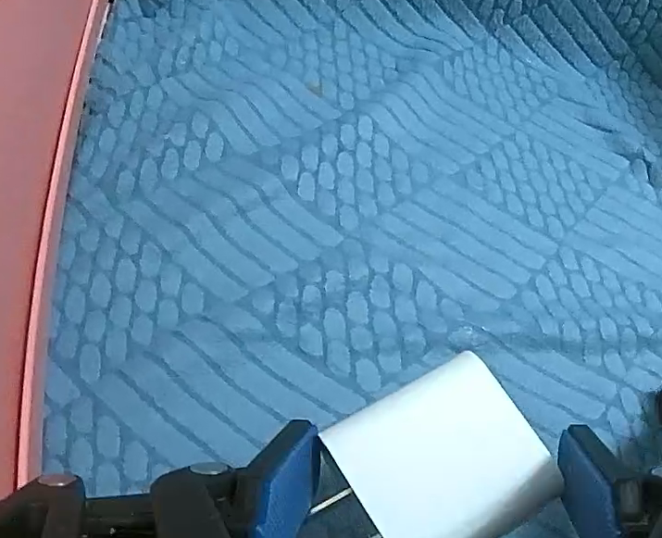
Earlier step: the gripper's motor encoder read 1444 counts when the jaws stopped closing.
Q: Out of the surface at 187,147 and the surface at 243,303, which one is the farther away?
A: When the surface at 187,147 and the surface at 243,303 are compared by camera distance, the farther is the surface at 187,147.
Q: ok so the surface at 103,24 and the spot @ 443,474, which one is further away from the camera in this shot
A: For the surface at 103,24 versus the spot @ 443,474, the deeper object is the surface at 103,24.
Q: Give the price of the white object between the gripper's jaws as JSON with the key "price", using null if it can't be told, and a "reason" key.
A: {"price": null, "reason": "The photo doesn't show what it cost."}
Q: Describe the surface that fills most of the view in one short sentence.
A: It is a blue fabric with a raised pattern of stripes and small ovals.
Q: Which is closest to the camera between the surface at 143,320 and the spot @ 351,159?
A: Comparing the surface at 143,320 and the spot @ 351,159, the smaller distance from the camera belongs to the surface at 143,320.
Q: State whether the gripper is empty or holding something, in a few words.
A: Holding something
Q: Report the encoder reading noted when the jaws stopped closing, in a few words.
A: 1444 counts
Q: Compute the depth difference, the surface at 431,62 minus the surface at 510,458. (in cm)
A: The depth gap between the surface at 510,458 and the farther surface at 431,62 is 23.5 centimeters.
